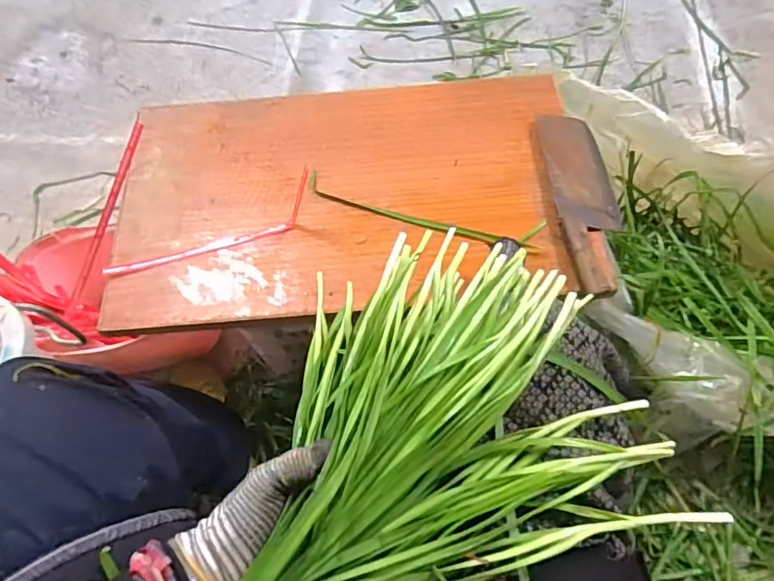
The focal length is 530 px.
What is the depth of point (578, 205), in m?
0.653
